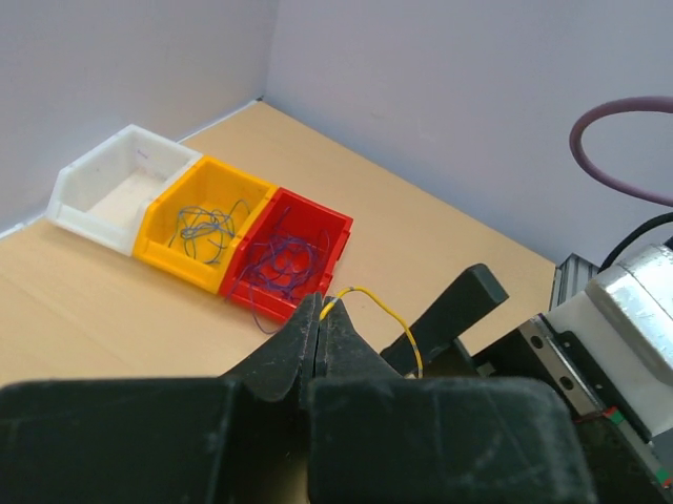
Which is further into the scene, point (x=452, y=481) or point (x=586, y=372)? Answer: point (x=586, y=372)
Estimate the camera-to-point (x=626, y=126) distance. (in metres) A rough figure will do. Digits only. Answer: 0.65
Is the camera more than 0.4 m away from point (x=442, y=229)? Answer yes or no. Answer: yes
